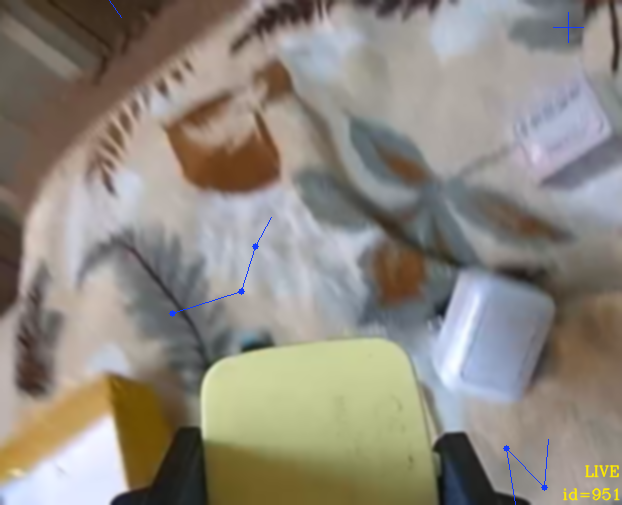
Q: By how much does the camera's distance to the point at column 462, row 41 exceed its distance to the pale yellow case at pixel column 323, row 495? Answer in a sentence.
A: It's 23 cm farther away.
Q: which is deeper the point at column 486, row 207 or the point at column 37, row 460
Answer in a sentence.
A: The point at column 37, row 460 is the farther one.
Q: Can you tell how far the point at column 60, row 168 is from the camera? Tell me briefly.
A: Around 58 cm.
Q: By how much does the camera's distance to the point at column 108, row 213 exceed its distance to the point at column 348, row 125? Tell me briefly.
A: Close to 12 cm.
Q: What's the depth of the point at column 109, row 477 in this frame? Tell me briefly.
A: Around 34 cm.
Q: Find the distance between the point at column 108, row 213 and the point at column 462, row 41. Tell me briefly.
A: About 31 cm apart.
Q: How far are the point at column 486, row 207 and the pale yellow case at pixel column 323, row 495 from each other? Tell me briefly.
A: Around 20 cm.
